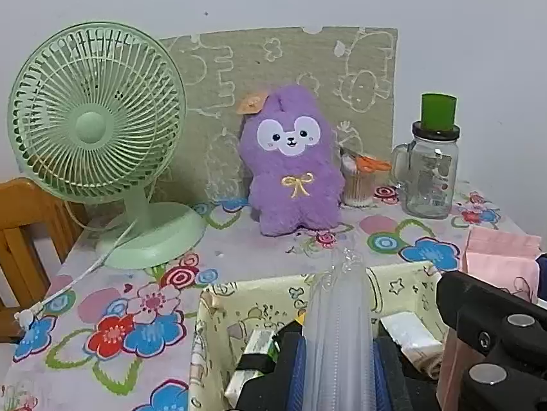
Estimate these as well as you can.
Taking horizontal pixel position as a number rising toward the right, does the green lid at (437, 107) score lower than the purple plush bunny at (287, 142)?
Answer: No
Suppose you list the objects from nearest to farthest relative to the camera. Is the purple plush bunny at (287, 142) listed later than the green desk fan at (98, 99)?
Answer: Yes
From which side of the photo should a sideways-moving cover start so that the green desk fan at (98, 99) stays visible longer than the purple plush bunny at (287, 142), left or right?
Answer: Right
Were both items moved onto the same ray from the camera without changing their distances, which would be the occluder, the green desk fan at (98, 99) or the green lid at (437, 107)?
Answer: The green desk fan
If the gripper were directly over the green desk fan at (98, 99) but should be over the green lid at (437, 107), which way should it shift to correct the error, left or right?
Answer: Right
